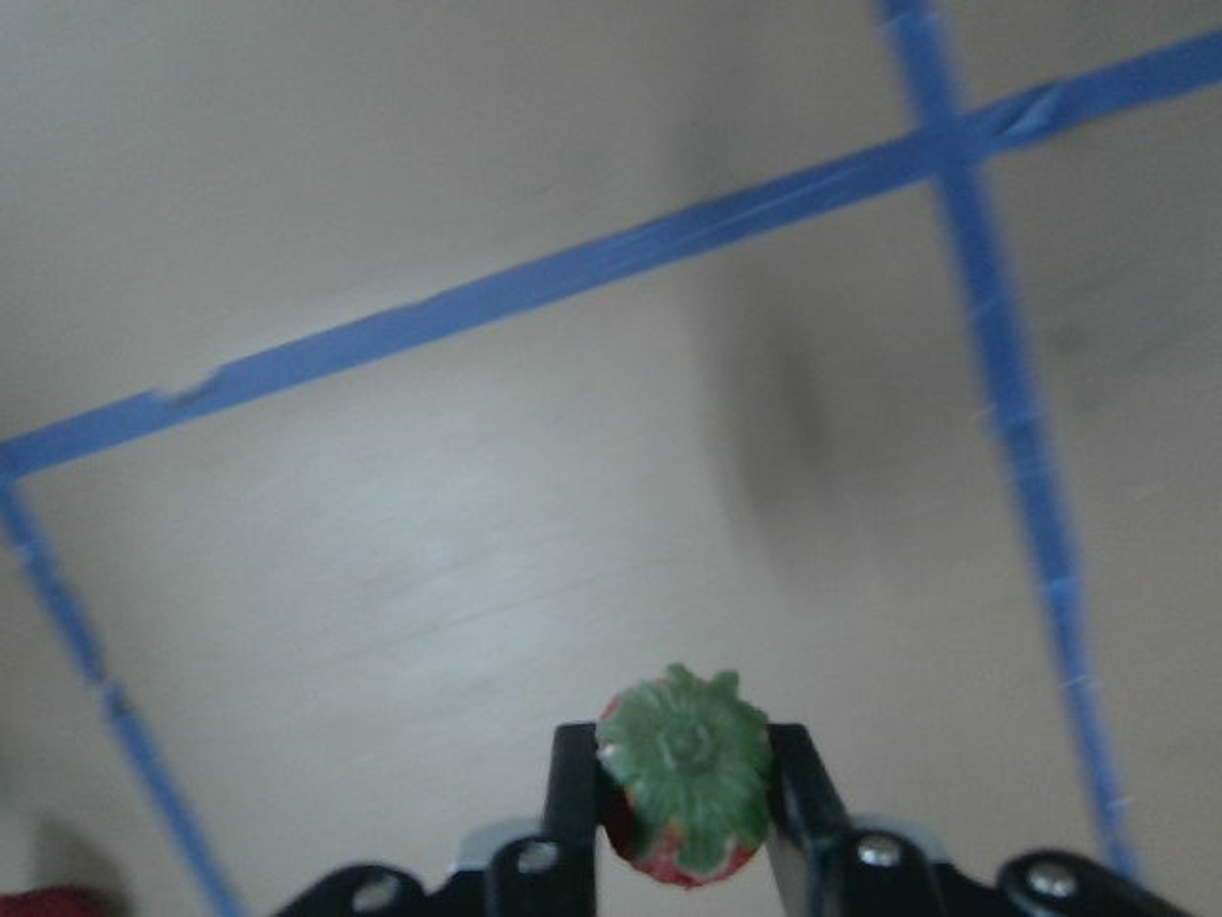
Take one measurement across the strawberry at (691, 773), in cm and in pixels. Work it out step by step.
Real size ≈ 2.4 cm
Edge pixels: (613, 781), (769, 767)
Size in the image = √((769 − 613)² + (781 − 767)²) = 157 px
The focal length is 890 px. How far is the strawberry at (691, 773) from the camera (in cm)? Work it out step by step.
Distance = focal length × real size / size in the image = 890 × 2.4 / 157 = 13.6 cm
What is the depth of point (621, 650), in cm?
22.2
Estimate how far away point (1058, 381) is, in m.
0.19
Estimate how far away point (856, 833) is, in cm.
11.8
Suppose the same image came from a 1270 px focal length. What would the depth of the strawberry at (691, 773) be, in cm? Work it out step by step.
Distance = focal length × real size / size in the image = 1270 × 2.4 / 157 = 19.4 cm
